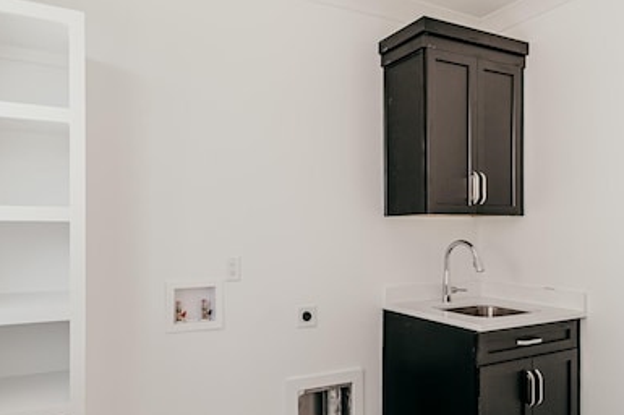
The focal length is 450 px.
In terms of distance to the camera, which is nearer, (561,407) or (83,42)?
(83,42)

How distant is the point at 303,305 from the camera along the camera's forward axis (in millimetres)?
2397

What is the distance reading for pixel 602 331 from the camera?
2503mm

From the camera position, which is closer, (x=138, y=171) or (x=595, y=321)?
(x=138, y=171)

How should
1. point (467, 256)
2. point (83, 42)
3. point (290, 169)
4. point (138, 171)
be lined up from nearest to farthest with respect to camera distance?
point (83, 42) < point (138, 171) < point (290, 169) < point (467, 256)

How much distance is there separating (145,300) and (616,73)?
252cm

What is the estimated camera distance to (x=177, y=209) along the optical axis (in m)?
2.05

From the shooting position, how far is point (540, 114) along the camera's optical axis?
2850mm

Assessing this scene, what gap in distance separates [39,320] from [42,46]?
3.61ft

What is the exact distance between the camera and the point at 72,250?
4.94 feet

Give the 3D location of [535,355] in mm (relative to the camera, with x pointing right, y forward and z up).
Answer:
(1079, 2370, -743)

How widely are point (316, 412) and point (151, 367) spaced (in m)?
1.02

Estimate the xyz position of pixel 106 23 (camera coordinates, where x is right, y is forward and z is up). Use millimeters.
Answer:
(-907, 1952, 799)

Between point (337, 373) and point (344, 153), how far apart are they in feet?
3.99

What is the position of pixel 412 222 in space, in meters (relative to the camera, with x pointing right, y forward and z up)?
(0.58, 2.85, -0.11)

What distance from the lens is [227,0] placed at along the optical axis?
7.46ft

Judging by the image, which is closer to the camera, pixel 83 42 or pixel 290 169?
pixel 83 42

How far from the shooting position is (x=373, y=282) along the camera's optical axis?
8.76 feet

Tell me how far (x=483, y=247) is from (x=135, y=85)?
2.33 metres

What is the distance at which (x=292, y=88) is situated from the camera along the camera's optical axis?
2.44 meters

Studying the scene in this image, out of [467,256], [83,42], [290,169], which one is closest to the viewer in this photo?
[83,42]

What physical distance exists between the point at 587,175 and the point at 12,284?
281 centimetres

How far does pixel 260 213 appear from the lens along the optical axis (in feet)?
7.51
